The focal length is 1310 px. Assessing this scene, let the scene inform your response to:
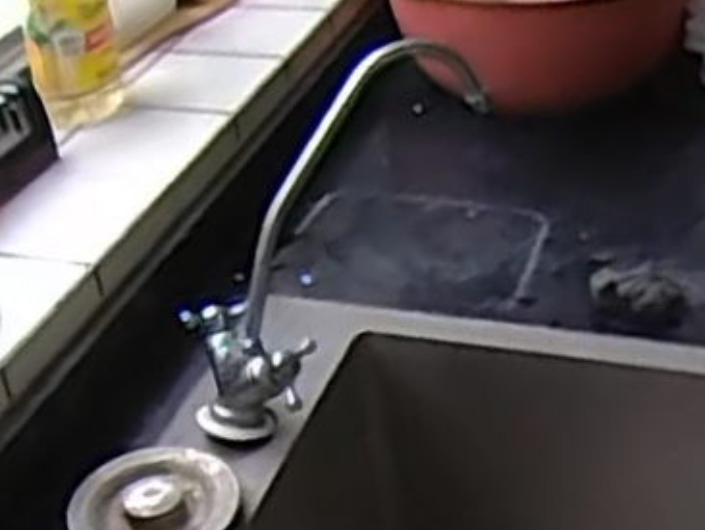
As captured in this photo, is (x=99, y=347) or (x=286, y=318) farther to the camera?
(x=286, y=318)

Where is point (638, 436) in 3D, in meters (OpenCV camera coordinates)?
(0.201, 0.121, 0.915)

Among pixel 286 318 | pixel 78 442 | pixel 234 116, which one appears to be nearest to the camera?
pixel 78 442

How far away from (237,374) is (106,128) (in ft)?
0.920

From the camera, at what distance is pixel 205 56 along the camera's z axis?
103.1 centimetres

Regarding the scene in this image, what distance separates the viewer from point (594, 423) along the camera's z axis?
0.911 metres

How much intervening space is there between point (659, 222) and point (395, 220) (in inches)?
7.32

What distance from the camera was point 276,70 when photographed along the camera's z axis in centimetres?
100.2

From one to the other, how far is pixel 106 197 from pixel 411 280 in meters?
0.205

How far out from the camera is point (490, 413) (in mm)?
892

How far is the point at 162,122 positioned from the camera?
922mm

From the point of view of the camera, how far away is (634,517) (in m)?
0.914

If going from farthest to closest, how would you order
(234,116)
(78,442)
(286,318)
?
1. (234,116)
2. (286,318)
3. (78,442)

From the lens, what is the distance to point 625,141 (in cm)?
101.7

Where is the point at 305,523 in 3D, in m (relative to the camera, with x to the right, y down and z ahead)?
(-0.031, 0.169, 0.860)

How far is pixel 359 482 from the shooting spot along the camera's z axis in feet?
2.855

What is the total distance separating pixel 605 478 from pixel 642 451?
0.032m

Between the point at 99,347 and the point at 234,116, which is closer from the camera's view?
the point at 99,347

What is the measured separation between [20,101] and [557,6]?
0.395 metres

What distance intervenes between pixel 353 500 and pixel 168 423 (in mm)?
171

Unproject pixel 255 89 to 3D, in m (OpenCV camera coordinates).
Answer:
(-0.072, -0.130, 0.970)

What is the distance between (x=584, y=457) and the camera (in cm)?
91.1
